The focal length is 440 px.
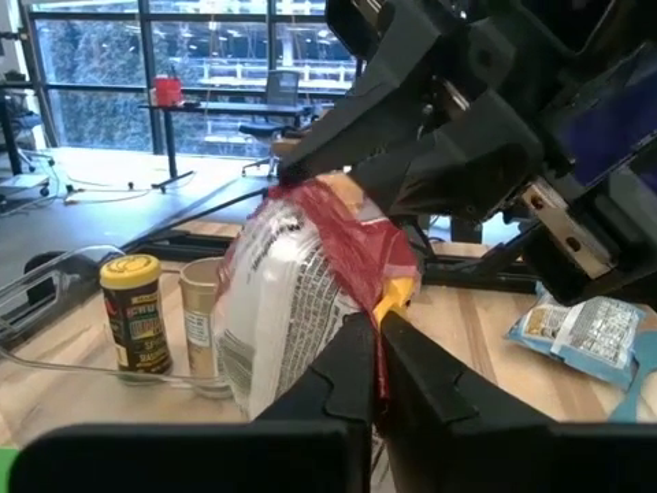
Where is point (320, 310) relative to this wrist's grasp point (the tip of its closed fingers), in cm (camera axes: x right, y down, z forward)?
(-1.4, -0.3, 1.0)

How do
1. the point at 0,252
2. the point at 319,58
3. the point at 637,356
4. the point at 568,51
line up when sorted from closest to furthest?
the point at 568,51, the point at 637,356, the point at 0,252, the point at 319,58

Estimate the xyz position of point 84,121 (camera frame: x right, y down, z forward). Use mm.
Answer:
(-2542, -1304, 4639)

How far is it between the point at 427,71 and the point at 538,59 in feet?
0.13

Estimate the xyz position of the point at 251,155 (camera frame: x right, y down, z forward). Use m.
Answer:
(-0.769, -0.907, 4.444)

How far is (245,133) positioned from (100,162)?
168.5cm

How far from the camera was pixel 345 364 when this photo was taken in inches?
2.97

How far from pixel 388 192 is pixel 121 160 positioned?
5.05 metres

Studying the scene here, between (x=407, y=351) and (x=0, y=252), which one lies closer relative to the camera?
(x=407, y=351)

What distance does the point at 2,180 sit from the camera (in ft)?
13.22

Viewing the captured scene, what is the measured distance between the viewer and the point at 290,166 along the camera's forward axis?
0.504 feet

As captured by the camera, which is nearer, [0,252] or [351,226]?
[351,226]

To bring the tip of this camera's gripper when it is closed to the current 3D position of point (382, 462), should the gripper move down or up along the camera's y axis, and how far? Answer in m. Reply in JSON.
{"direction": "down", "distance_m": 0.143}

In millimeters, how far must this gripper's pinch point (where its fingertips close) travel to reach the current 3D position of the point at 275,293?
32

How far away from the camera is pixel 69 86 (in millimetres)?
4505

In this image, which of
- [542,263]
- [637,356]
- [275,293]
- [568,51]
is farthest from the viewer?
[637,356]

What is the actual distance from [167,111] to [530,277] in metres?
4.37

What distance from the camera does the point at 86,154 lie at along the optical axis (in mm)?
4689

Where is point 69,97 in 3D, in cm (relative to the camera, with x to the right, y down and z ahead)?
(-265.9, -152.3, 456.9)

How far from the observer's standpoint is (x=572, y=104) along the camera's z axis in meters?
0.16

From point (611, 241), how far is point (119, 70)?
16.544 feet

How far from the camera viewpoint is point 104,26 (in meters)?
4.24

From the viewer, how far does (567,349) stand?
43.4 centimetres

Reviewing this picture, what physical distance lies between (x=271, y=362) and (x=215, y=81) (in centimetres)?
455.3

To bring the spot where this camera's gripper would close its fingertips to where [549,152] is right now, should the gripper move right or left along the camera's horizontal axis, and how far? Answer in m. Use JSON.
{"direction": "right", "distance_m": 0.069}

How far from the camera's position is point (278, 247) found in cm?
12.9

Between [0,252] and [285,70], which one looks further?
[285,70]
